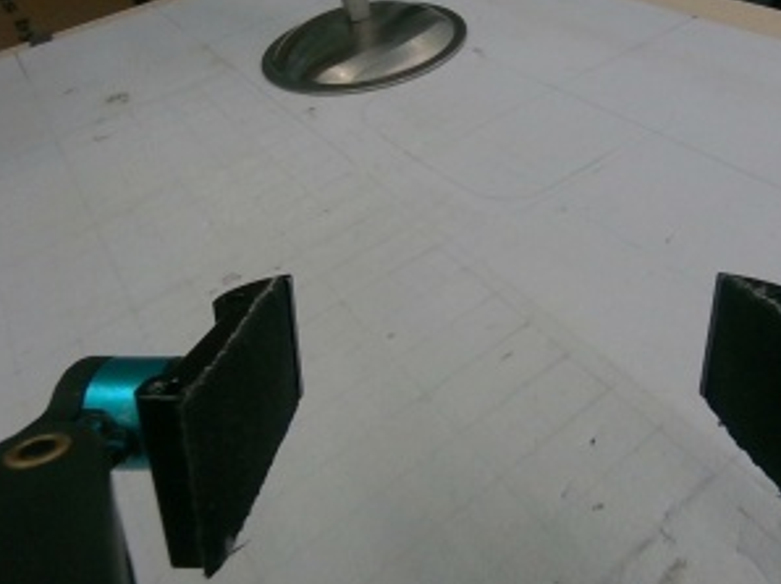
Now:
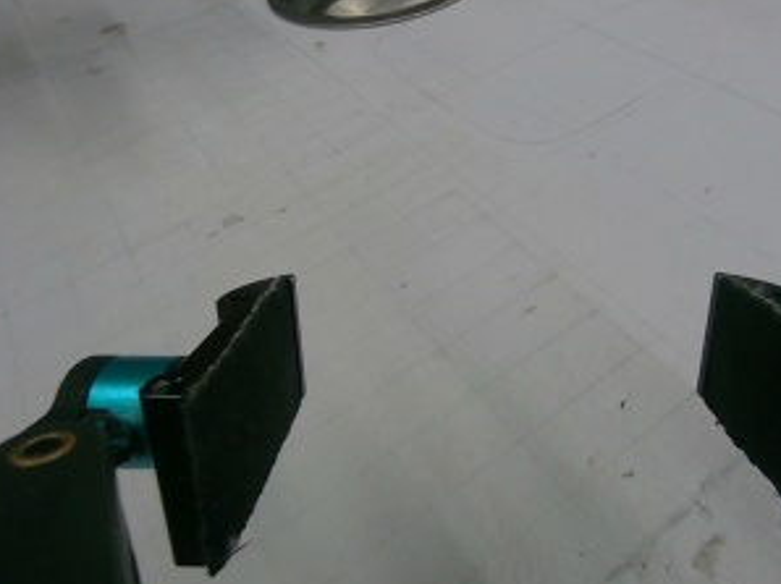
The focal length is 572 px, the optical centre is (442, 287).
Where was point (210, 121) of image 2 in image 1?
[209, 184]
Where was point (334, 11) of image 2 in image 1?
[324, 79]
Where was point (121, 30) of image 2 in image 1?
[125, 99]
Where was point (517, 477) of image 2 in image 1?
[497, 513]
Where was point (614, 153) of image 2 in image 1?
[583, 207]
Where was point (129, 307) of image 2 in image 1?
hidden
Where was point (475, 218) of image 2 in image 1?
[456, 271]
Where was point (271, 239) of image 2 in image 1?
hidden
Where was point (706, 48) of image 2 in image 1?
[666, 107]
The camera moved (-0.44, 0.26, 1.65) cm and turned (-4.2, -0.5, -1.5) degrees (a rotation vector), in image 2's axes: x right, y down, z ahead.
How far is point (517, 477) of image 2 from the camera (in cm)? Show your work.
In image 1: (497, 513)
Lens distortion: small
Without the rotation = (497, 513) rotated by (4.2, 0.5, 1.5) degrees = (495, 467)
Disparity in x = 495 - 517 = -22 px
Pixels from centre = 495 - 442 = 53 px
Depth = (focal length * move right - pixels from centre * move ahead) / disparity = (572 * (-0.44) - 53 * 1.65) / (-22) = (-251.68 - 87.45) / (-22) = -339.13 / (-22) = 15.4 cm
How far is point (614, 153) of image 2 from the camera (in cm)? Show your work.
In image 1: (583, 207)
Lens distortion: small
Without the rotation = (583, 207) rotated by (4.2, 0.5, 1.5) degrees = (593, 167)
Disparity in x = 593 - 614 = -21 px
Pixels from centre = 593 - 442 = 151 px
Depth = (focal length * move right - pixels from centre * move ahead) / disparity = (572 * (-0.44) - 151 * 1.65) / (-21) = (-251.68 - 249.15) / (-21) = -500.83 / (-21) = 23.8 cm
